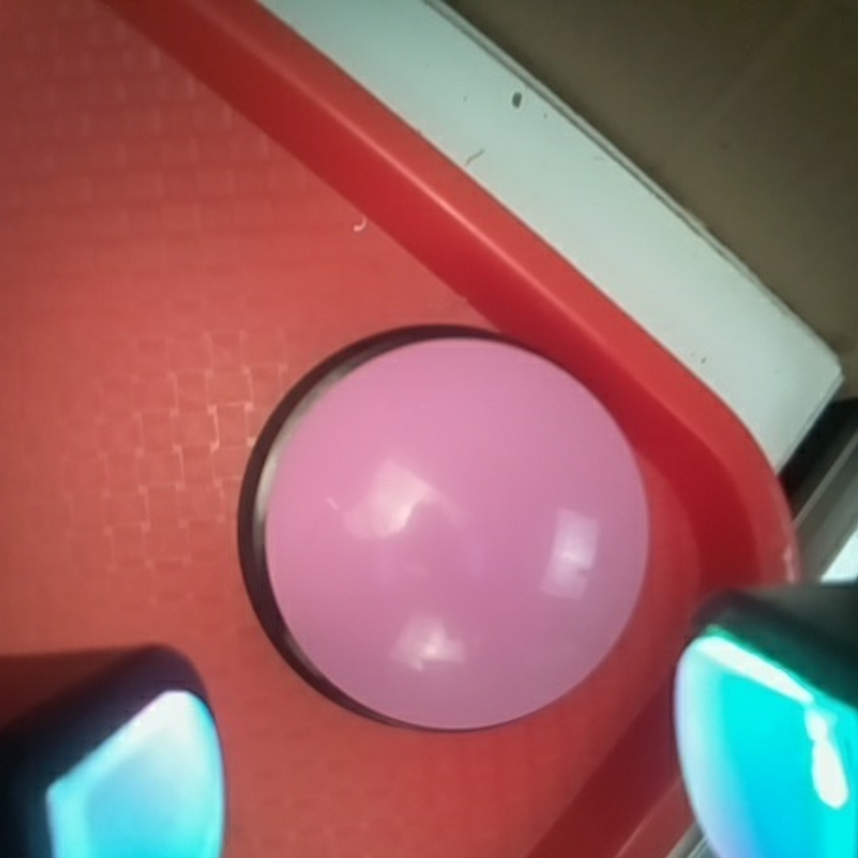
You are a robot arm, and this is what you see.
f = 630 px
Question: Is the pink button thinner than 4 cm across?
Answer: no

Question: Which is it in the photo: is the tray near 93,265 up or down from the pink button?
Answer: up

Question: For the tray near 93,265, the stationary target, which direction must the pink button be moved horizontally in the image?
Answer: left

